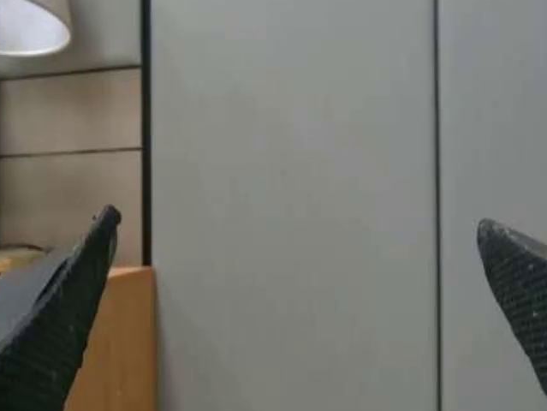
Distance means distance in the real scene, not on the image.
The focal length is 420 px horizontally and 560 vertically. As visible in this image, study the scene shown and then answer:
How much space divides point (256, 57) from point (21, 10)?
0.449 m

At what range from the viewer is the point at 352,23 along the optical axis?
2.544 ft

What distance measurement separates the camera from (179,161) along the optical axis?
828 millimetres

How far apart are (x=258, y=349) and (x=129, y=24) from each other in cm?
55.0

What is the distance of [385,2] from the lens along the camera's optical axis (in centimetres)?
76.6

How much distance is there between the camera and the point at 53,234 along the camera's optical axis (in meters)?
0.868

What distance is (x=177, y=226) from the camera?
0.826 m

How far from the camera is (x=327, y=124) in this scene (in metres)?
0.782

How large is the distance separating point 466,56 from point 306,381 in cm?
52.6

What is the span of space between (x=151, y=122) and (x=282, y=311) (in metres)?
0.384

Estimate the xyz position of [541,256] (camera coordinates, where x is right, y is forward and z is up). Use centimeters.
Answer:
(6.1, 9.5, -0.9)

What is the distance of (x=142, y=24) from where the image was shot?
2.757ft

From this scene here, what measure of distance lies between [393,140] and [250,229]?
0.956 feet

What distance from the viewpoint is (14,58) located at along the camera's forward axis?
2.906 ft

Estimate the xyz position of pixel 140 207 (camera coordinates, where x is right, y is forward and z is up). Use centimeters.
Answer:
(-27.0, 84.1, -0.4)

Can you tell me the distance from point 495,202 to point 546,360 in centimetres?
71.6

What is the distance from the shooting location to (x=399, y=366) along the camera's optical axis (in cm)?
75.3

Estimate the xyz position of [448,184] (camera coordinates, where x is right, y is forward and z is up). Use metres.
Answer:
(0.312, 0.745, 0.027)
